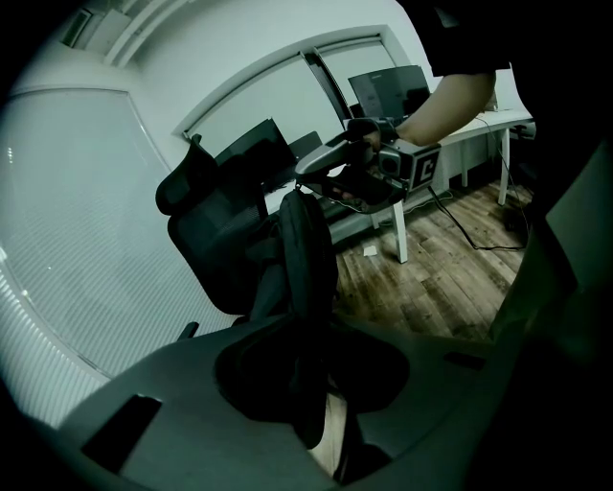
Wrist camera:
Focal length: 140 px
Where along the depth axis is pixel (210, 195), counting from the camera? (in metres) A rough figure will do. 0.42 m.
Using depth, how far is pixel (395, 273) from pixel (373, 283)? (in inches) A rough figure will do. 7 in.
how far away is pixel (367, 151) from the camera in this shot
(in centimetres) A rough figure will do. 17 cm.
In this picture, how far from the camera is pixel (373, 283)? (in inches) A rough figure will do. 41 in.
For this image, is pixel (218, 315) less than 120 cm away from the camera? Yep.
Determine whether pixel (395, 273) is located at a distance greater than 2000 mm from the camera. Nope.
